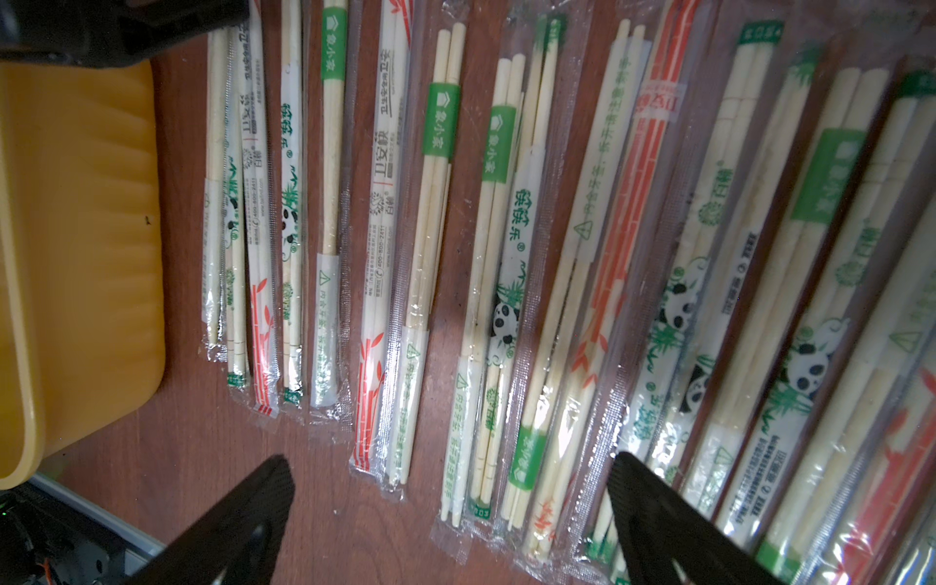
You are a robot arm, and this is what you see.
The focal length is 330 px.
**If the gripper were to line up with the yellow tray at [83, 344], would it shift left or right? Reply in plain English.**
The answer is left.

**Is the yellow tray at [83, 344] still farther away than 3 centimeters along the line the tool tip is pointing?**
yes

